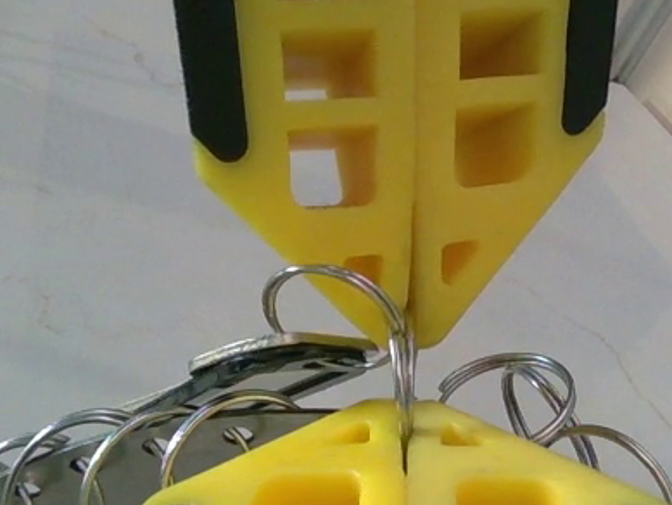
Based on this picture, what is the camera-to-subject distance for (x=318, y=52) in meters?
0.082

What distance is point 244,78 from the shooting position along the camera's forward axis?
0.247 ft

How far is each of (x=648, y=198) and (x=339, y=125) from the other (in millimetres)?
568

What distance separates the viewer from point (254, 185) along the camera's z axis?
79 mm

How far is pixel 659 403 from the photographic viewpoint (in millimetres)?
376

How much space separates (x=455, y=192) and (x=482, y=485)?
34 mm

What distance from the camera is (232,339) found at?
31.3cm

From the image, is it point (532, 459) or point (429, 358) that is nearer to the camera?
point (532, 459)

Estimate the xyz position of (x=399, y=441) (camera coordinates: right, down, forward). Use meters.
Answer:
(0.008, 0.022, 0.080)

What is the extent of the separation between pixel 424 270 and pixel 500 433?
22 mm

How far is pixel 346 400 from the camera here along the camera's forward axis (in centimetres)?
30.9

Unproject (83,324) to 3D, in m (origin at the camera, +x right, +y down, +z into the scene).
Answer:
(-0.103, 0.029, 0.293)

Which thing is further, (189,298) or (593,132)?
(189,298)

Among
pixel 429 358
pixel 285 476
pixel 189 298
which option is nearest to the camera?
pixel 285 476

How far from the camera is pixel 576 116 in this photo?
0.275 feet

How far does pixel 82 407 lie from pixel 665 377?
31.8 cm

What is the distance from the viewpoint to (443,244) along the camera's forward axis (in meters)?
0.087
